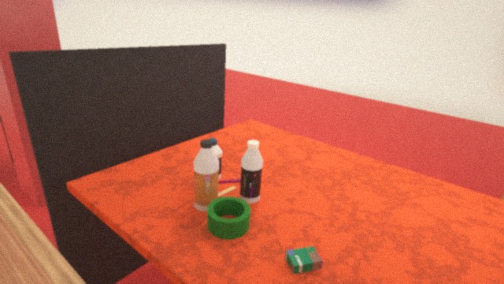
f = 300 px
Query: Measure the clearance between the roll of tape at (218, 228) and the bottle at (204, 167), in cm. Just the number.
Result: 2.2
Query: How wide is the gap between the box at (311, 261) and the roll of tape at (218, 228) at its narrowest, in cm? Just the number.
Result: 11.1
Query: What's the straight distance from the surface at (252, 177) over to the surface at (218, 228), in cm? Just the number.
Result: 17.2
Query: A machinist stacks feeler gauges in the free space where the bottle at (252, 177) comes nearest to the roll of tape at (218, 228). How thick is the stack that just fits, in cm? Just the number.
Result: 5.5
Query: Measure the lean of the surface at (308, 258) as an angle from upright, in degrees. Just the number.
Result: 90
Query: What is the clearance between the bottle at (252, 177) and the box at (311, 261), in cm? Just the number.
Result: 21.0
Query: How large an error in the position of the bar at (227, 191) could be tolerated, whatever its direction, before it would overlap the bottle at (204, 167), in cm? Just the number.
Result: 0.9
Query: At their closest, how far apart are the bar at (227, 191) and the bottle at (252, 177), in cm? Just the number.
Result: 2.7
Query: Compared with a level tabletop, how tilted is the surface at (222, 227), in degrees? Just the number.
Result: 90
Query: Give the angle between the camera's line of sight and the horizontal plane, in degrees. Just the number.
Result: 23
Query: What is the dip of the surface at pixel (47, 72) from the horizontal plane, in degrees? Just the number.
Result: 90
